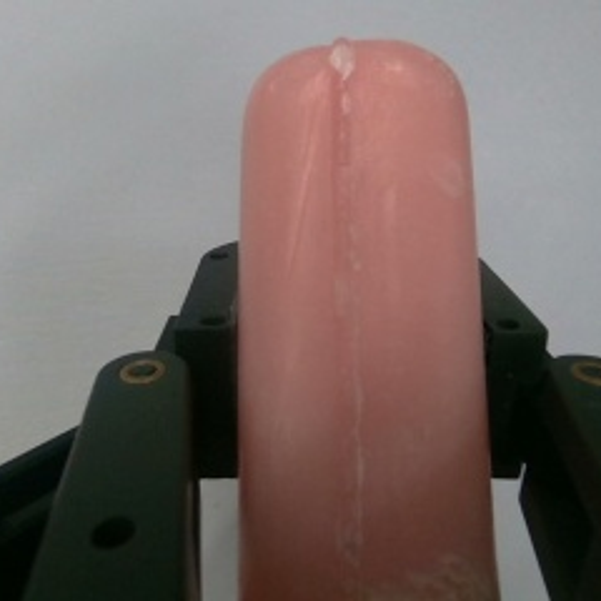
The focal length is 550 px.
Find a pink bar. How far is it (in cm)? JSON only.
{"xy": [364, 404], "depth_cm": 6.8}
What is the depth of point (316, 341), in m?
0.070
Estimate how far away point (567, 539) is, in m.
0.069
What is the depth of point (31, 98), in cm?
16.9
